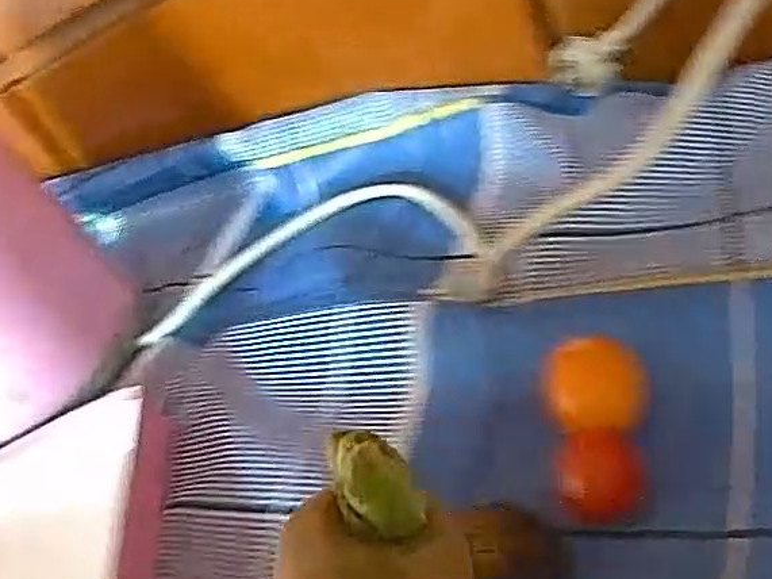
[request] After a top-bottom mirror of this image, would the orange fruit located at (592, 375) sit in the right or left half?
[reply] right
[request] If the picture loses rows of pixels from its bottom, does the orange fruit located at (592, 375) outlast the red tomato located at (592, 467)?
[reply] yes
